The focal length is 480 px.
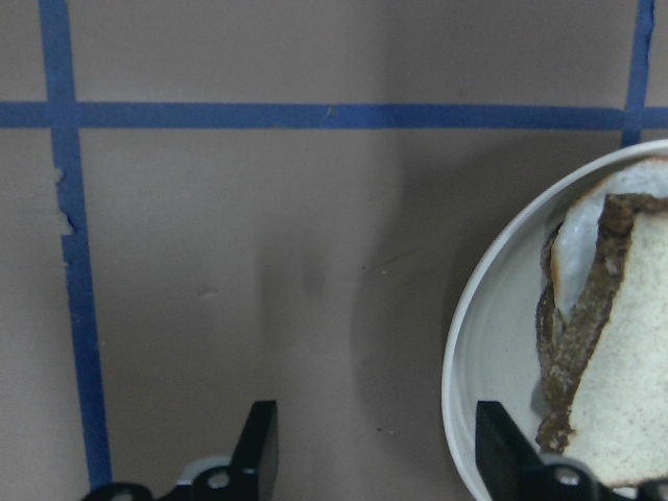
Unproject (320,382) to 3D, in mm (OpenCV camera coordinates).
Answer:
(-7, 60, 222)

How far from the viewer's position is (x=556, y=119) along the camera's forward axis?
21.1 cm

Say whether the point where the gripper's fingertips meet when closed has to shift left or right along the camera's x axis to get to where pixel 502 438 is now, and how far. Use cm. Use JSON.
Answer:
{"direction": "right", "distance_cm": 3.2}

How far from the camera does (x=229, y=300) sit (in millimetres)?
206

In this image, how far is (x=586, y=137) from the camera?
21.5 centimetres

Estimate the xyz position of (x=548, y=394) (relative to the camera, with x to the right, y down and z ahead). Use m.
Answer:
(0.090, 0.060, 0.207)

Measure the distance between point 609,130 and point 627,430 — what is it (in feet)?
0.428

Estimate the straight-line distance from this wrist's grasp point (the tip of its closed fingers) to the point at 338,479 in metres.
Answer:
0.092

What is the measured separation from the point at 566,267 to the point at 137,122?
180 mm

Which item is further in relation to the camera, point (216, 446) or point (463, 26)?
point (216, 446)

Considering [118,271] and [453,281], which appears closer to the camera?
[118,271]

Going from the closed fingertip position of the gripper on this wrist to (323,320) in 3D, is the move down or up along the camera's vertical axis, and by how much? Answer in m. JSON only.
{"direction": "up", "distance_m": 0.027}

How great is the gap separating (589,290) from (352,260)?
0.308ft

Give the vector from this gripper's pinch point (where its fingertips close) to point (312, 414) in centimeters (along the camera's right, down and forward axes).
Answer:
(-2.4, 1.8, 6.4)

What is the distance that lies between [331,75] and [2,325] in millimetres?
165

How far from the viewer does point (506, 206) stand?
8.52 inches

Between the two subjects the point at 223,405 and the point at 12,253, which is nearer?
the point at 12,253

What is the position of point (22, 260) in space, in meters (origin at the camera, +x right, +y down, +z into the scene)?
(-0.123, 0.003, 0.189)

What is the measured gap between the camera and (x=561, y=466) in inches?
4.39

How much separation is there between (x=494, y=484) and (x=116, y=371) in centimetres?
15.5

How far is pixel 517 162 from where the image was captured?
0.213m

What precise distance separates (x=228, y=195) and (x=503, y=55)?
0.128 m

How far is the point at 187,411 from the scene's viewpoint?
0.215 meters

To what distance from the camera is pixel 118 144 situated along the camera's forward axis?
0.186 meters

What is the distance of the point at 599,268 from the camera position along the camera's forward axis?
179 millimetres
